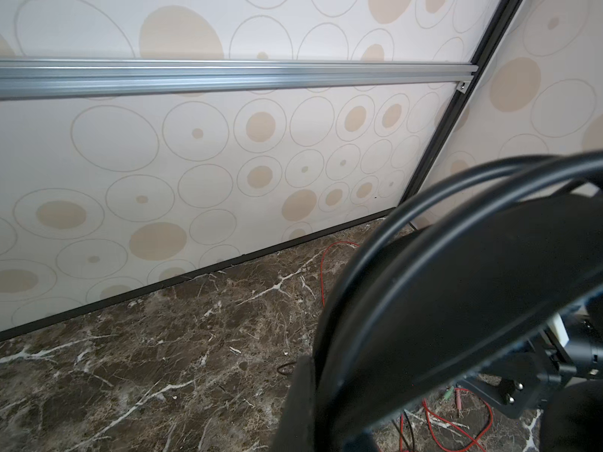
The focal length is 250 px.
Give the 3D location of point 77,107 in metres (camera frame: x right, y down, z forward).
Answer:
(-0.292, -0.146, 0.357)

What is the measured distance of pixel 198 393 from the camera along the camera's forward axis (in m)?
0.478

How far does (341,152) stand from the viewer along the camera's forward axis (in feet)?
2.042

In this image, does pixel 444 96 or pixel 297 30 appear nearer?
pixel 297 30

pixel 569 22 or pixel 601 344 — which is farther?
pixel 569 22

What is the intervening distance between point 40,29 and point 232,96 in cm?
21.5

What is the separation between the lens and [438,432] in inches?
18.39

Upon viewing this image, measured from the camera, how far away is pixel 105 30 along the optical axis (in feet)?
1.043

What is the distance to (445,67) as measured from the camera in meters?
0.547

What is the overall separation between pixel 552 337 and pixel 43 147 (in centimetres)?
62.7

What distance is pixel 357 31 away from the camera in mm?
437

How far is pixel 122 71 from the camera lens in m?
0.328

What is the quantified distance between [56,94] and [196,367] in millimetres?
447

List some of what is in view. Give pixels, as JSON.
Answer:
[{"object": "black headband", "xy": [471, 274]}]

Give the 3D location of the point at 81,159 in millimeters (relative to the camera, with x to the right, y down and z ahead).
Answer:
(-322, -92, 402)

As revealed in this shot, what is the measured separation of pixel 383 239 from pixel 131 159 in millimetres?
471

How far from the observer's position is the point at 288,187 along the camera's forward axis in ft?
2.062

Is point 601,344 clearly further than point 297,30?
No
